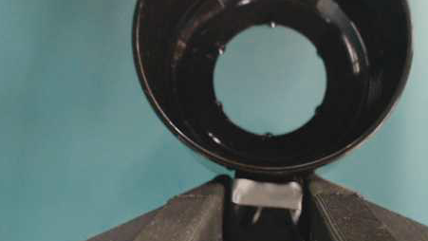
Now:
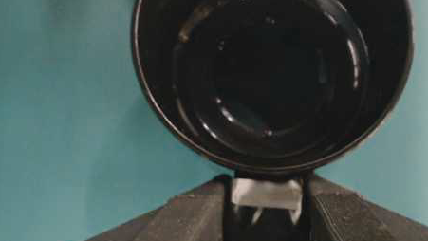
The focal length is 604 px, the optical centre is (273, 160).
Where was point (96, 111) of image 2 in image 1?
hidden
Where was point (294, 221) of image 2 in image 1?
moved
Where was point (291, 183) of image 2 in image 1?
moved
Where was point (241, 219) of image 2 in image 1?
moved
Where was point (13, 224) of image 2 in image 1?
[66, 130]
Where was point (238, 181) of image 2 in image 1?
moved
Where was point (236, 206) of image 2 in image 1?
moved
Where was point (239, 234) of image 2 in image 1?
moved
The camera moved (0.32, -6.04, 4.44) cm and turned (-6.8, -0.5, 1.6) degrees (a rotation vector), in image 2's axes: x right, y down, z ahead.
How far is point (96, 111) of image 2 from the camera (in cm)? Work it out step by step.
Match in image 1: hidden, so can't triangulate
Estimated depth ≈ 20.4 cm
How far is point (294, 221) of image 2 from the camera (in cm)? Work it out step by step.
Match in image 1: it moved, so can't triangulate
Estimated depth ≈ 13.6 cm
